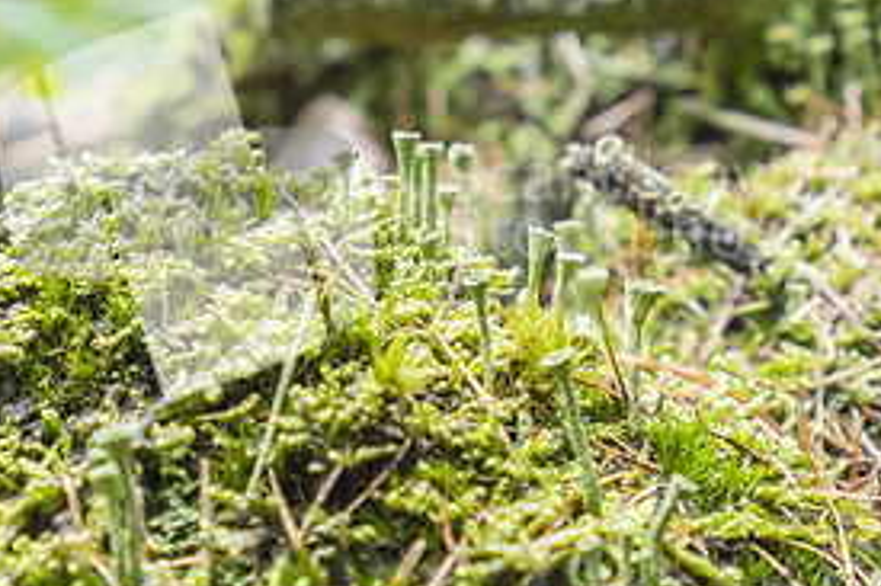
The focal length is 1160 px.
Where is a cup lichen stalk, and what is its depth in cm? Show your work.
Position in the image: (575, 424)
Endpoints: (559, 350), (597, 510)
Size in pixels = √((597 − 559)² + (510 − 350)²) = 164 px
Physical size ≈ 2.0 cm
Depth = focal length × physical size ÷ size in pixels = 1160 × 2.0 ÷ 164 = 14.1 cm
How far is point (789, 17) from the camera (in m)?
0.284
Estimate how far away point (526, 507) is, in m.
0.142
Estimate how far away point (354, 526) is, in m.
0.143
